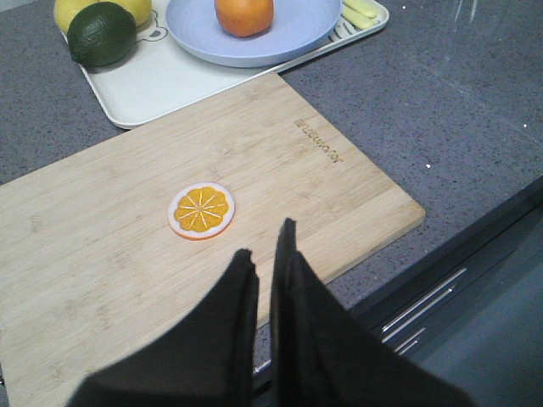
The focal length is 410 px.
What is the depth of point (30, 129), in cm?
45.7
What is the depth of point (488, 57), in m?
0.486
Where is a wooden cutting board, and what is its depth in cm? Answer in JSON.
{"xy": [98, 277], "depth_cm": 32.3}
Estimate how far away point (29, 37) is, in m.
0.576
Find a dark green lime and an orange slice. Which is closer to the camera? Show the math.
Dark green lime: pixel (103, 29), depth ≈ 48.0 cm
Orange slice: pixel (200, 211), depth ≈ 35.5 cm
Comparison: 35.5 < 48.0
Closer to the camera: orange slice
